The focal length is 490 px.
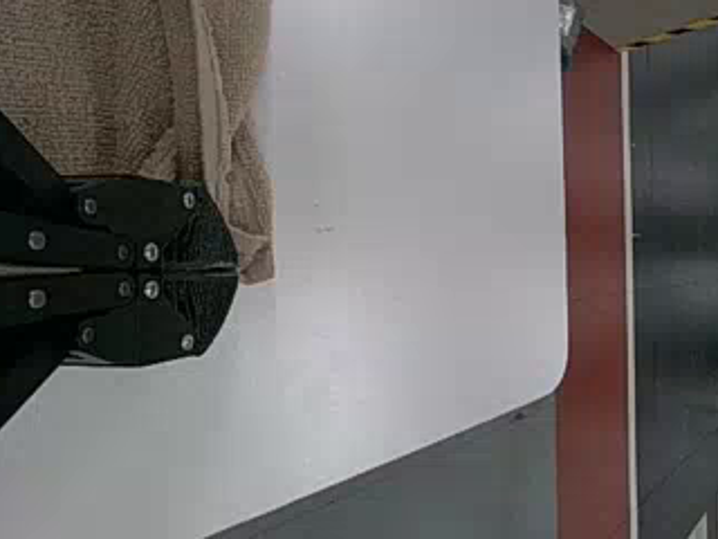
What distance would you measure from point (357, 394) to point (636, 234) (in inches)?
113.68

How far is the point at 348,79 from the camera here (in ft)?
0.926

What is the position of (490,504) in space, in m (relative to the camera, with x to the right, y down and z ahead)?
(0.478, 0.853, 1.732)

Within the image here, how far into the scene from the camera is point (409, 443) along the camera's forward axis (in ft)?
1.001

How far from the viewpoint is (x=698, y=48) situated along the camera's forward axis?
3.609m

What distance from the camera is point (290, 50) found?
0.849 feet

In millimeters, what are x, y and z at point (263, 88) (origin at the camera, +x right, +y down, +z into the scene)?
(-47, -91, 249)

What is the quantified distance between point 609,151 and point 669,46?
1.404 metres

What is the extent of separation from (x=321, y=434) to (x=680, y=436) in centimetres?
383.9

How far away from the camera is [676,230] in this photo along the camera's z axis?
317.0 centimetres

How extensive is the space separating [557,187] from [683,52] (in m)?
3.948

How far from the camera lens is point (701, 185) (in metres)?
3.605

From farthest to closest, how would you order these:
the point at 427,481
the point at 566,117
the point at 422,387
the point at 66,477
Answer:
1. the point at 566,117
2. the point at 427,481
3. the point at 422,387
4. the point at 66,477

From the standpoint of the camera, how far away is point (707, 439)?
3.625 m

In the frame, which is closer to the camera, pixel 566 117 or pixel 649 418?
pixel 566 117

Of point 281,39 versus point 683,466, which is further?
point 683,466

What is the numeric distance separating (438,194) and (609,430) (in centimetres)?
258.1

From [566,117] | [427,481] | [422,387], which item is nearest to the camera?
[422,387]

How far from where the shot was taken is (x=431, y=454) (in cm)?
153.1

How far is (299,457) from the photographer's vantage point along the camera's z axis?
0.257 m

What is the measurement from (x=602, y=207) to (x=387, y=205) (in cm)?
243.4

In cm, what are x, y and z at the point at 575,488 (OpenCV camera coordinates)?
(99.8, 100.9, 215.9)
